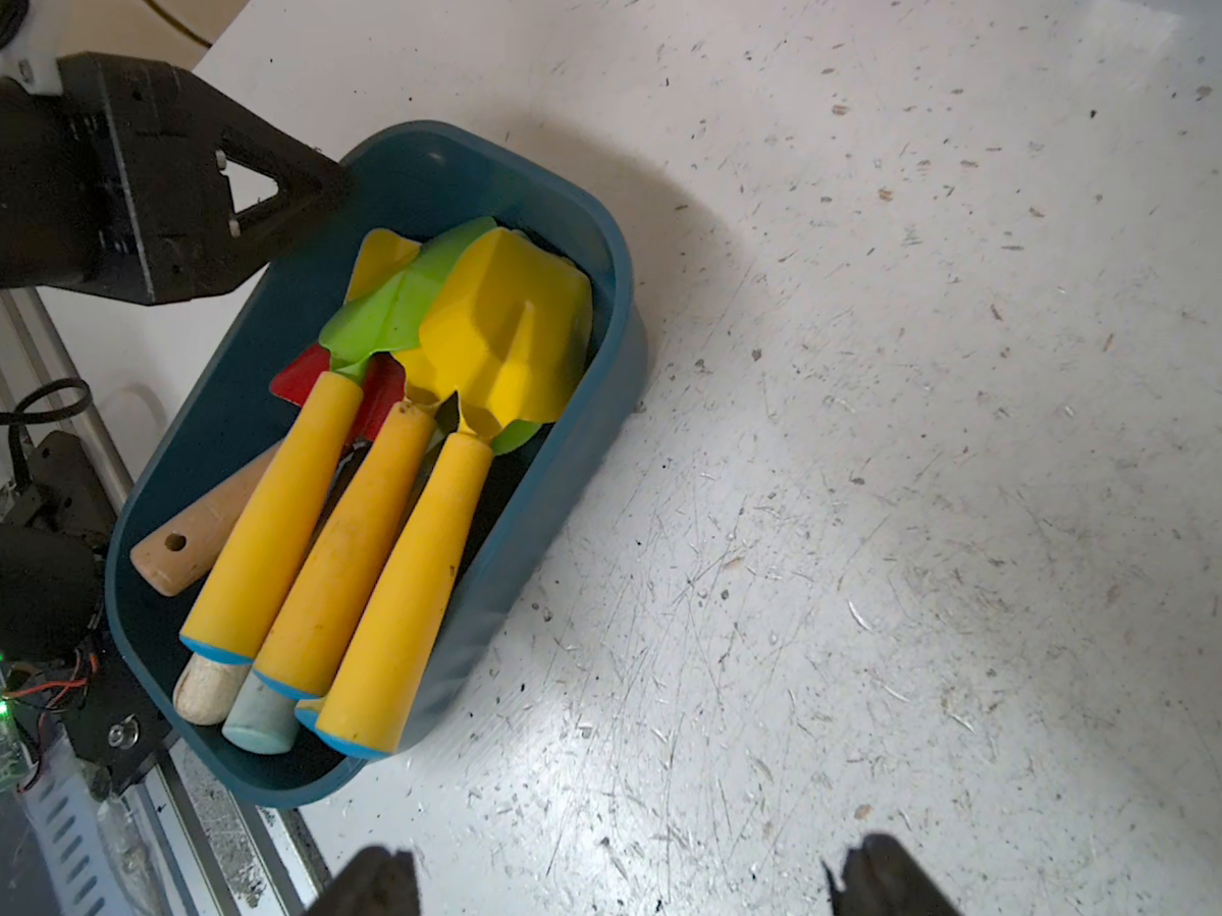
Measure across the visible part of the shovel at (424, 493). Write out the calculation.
Real size ≈ 18.5 cm
Edges: (310, 723), (545, 252)
Size in the image = √((545 − 310)² + (723 − 252)²) = 526 px
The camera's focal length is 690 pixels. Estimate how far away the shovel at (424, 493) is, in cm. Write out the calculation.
Distance = focal length × real size ÷ size in the image = 690 × 18.5 ÷ 526 = 24.3 cm
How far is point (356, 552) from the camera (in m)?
0.238
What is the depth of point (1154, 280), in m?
0.241
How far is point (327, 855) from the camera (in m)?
0.302
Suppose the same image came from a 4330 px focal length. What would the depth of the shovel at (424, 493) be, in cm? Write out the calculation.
Distance = focal length × real size ÷ size in the image = 4330 × 18.5 ÷ 526 = 152.3 cm
